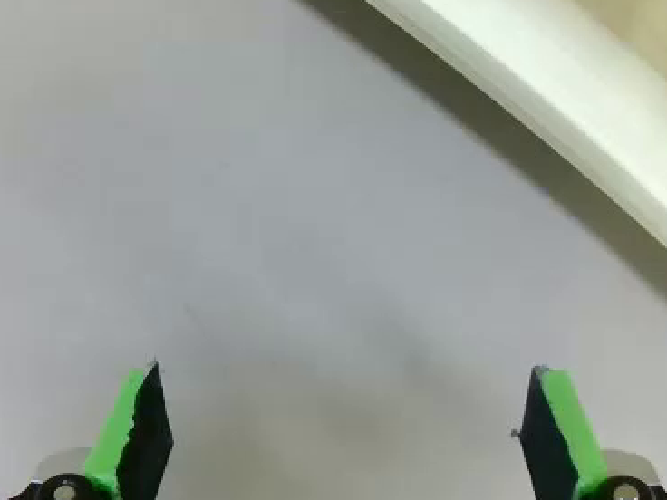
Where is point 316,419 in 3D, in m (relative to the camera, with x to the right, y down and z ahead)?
(-0.006, 0.066, 0.249)

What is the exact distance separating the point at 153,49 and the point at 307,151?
3.01 inches

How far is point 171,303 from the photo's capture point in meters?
0.245

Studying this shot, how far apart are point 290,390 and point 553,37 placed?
160 mm

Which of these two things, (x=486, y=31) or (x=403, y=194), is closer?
(x=486, y=31)

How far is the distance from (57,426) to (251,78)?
0.523 ft

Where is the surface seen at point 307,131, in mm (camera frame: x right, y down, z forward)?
(-10, -47, 258)

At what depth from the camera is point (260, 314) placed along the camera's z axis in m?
0.249

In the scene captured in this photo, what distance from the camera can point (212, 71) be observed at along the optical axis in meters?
0.255

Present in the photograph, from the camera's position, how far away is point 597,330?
0.269m

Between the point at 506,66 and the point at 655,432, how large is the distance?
0.608 feet

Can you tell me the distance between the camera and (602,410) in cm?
26.7

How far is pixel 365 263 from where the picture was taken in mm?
257

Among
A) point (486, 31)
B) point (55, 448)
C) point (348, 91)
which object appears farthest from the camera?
point (348, 91)

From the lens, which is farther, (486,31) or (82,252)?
(82,252)

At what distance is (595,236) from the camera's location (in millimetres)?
273

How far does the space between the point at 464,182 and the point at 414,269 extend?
0.139 feet

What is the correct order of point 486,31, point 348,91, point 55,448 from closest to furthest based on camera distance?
point 486,31
point 55,448
point 348,91

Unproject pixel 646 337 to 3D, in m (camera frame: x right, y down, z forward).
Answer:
(0.141, 0.042, 0.273)

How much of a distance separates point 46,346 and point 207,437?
0.236 feet

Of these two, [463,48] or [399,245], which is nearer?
[463,48]

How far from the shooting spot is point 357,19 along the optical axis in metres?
0.265

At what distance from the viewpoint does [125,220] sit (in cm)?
24.5
